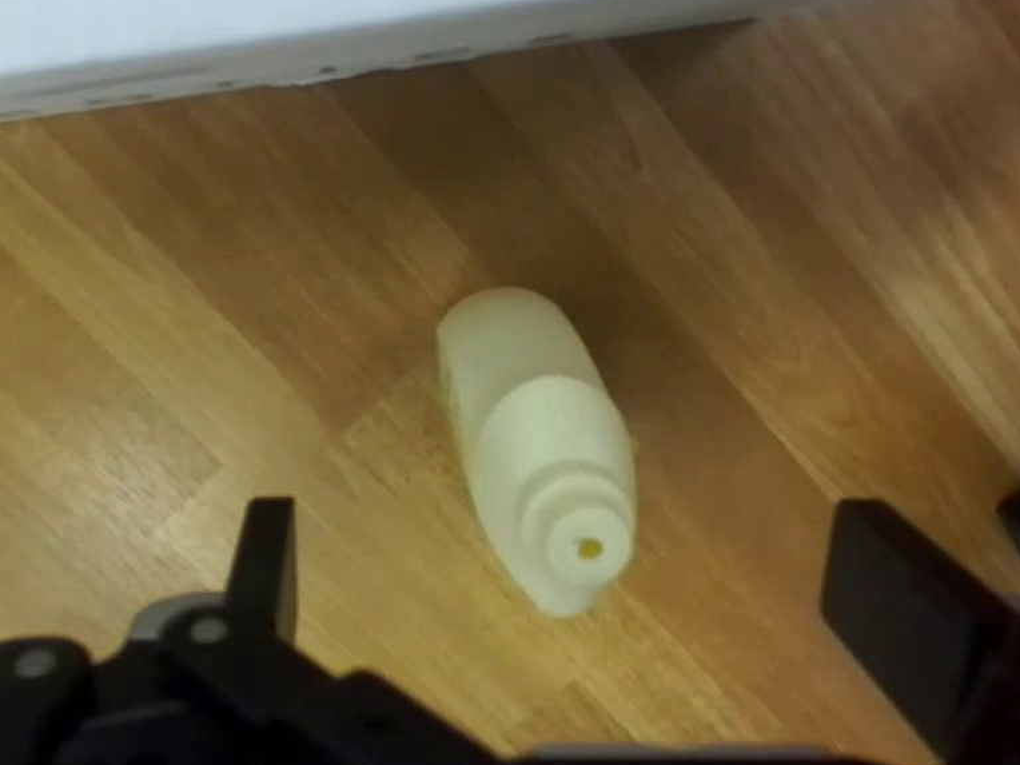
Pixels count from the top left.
Would the white bottle at pixel (537, 438) go between two walls 4 cm apart? yes
So how far away from us is the white bottle at pixel (537, 438) in this picture? Give it in cm. No need to be exact. Tell me briefly. Somewhere near 16 cm.
